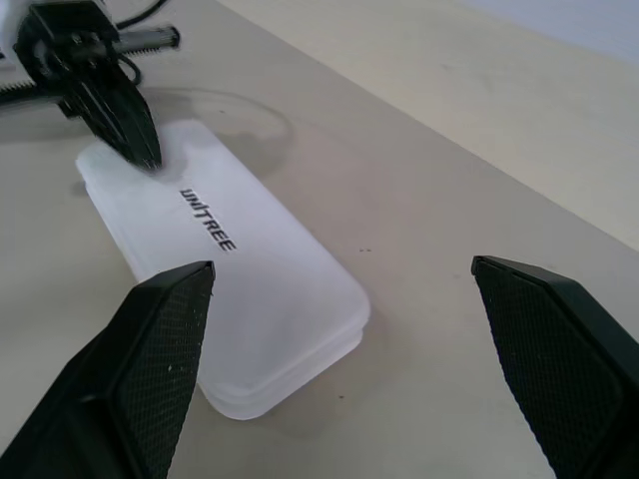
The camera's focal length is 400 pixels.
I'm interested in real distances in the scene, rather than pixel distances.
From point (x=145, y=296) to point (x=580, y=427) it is 0.077 meters.
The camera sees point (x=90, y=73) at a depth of 0.233 meters.
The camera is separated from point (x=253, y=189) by 0.239 meters.
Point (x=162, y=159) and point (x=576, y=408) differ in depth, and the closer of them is point (x=576, y=408).
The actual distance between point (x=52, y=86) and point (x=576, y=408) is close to 0.292 meters.
